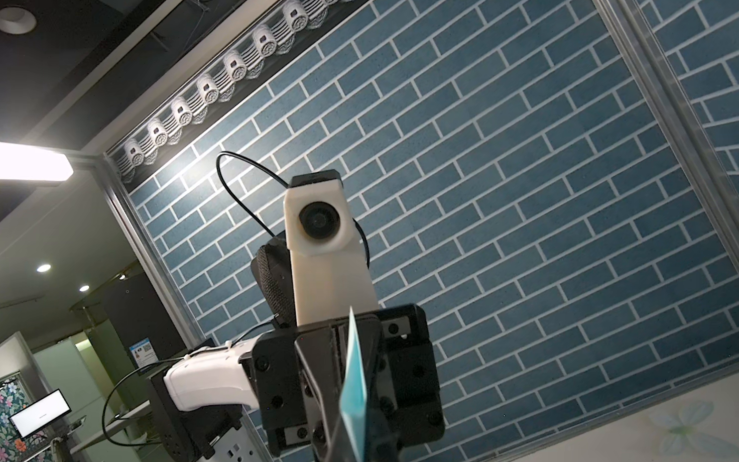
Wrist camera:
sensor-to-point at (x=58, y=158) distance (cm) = 62.9
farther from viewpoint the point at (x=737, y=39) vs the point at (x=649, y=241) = point at (x=649, y=241)
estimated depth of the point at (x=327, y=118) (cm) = 65.5
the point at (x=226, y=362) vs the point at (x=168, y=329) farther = point at (x=168, y=329)
